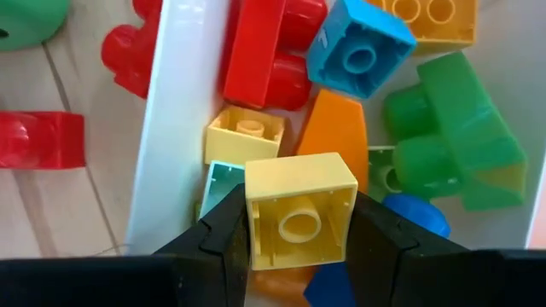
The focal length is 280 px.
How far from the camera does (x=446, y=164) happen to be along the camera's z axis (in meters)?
0.114

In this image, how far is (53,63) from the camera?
0.160 meters

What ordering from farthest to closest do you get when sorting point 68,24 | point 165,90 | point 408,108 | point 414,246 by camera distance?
point 68,24 → point 408,108 → point 165,90 → point 414,246

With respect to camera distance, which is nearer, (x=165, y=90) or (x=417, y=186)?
(x=165, y=90)

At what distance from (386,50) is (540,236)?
0.467 feet

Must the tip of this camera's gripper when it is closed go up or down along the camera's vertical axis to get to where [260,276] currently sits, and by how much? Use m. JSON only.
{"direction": "down", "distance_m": 0.035}

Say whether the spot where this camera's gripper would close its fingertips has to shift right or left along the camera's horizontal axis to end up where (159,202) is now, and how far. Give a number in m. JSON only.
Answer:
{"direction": "left", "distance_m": 0.047}

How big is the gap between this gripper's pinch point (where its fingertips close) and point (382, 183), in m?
0.049

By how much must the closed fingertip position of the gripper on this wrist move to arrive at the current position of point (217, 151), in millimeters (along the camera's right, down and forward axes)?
(-33, -19, 8)

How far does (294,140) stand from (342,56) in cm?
5.0

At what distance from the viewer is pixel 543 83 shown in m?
0.142

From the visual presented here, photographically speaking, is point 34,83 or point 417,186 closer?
point 417,186

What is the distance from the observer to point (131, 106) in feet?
0.523

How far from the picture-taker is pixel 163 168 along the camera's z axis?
0.089 meters

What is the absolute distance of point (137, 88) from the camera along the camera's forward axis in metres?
0.127

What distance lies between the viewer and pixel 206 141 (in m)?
0.117

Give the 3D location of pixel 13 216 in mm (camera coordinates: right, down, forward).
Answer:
(-154, 38, 164)

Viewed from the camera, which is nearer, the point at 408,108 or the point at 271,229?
the point at 271,229

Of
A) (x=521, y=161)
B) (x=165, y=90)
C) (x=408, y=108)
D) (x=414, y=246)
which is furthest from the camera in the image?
(x=408, y=108)

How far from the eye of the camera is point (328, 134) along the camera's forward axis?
0.126 m

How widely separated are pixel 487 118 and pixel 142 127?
0.557 ft

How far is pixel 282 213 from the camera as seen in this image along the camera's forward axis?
0.278ft

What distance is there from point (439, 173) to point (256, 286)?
9.2 centimetres

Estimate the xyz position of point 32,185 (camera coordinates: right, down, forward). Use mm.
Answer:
(-142, 19, 163)

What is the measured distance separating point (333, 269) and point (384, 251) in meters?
0.049

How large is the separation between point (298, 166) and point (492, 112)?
0.087 metres

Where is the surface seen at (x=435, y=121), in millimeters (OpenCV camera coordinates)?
(76, -15, 128)
